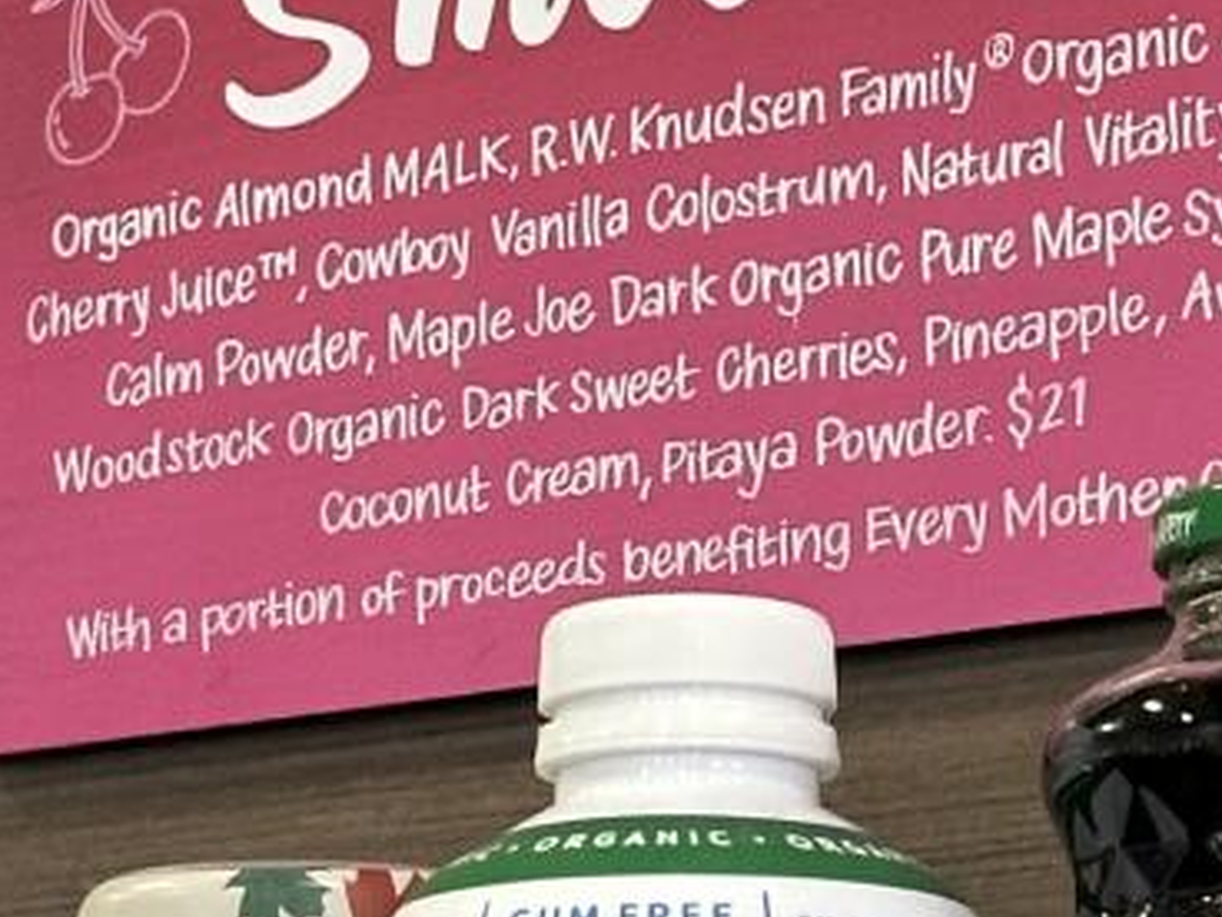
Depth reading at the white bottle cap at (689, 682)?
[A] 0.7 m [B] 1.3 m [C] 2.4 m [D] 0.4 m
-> B
